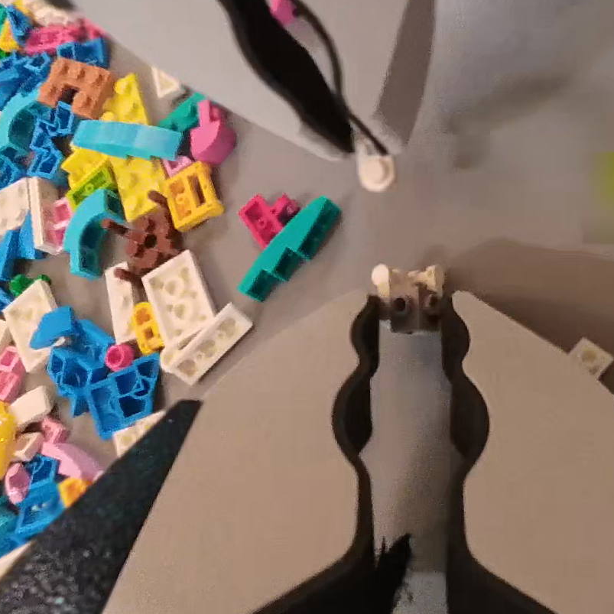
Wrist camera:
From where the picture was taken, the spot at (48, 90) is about 8.5 inches away.
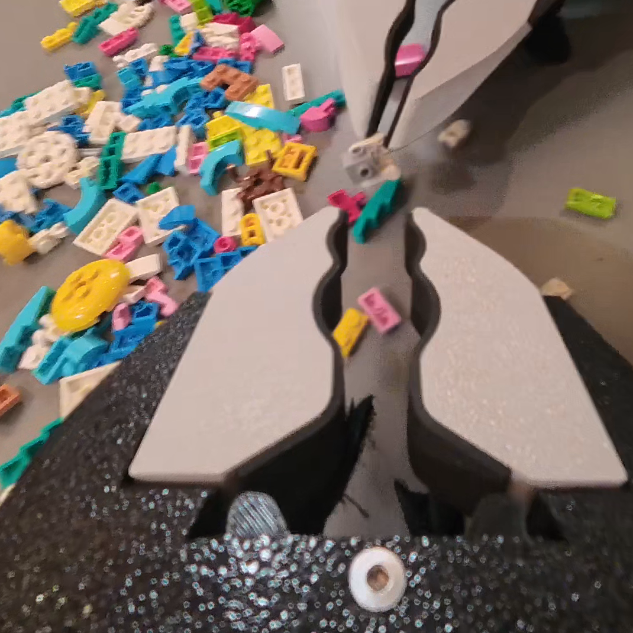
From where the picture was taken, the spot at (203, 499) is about 2.7 inches away.
